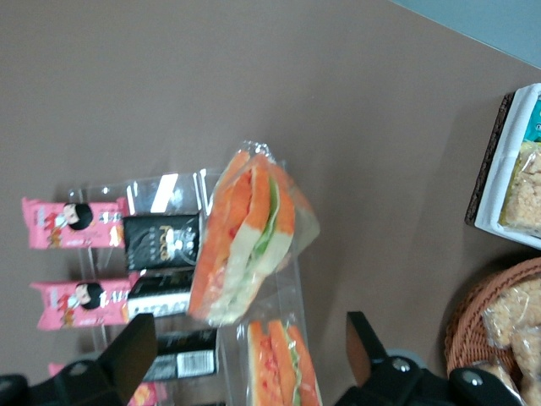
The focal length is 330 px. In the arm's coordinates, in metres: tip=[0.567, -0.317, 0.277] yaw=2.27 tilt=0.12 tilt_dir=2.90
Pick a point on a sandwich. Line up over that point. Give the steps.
Sandwich: pixel (246, 238)
Where the gripper would land: (250, 279)
Offset right in the picture ~ -0.002 m
Offset up in the picture ~ 0.032 m
Picture right, in the arm's axes = (cos(yaw), sin(yaw)) = (cos(2.27), sin(2.27)) = (-0.644, 0.765)
Picture up, in the arm's axes = (-sin(yaw), cos(yaw)) = (-0.765, -0.644)
Move = offset right * picture right + offset up * picture up = -0.002 * (-0.644, 0.765) + 0.032 * (-0.765, -0.644) = (-0.023, -0.022) m
New position = tip + move = (0.567, -0.317) + (-0.023, -0.022) = (0.544, -0.339) m
Distance to move = sqrt((-0.023)**2 + (-0.022)**2) = 0.032 m
Already lined up (within 0.02 m)? 0.032 >= 0.02, so no
